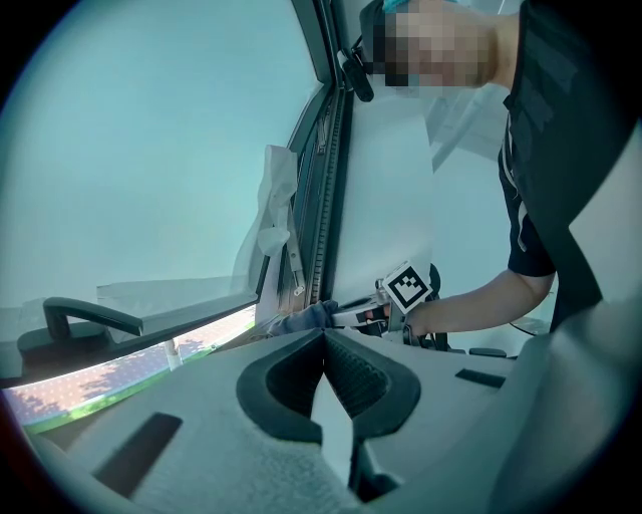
The point at 406,285 appears at a camera distance of 23 cm.
The scene depth at the point at 324,293 is 39 cm.
Going straight from the point at 246,179 to the point at 332,256 covers 28 cm.
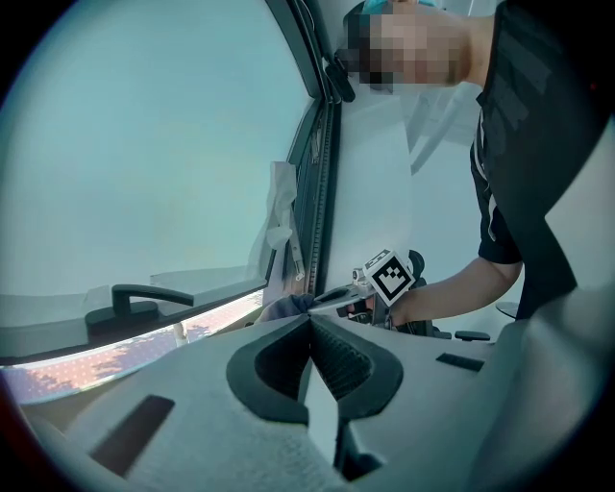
The point at 335,270 appears at a camera distance of 47 cm.
The scene depth at the point at 354,310 is 22 cm.
Going straight from the point at 251,274 to the point at 361,296 covers 36 cm.
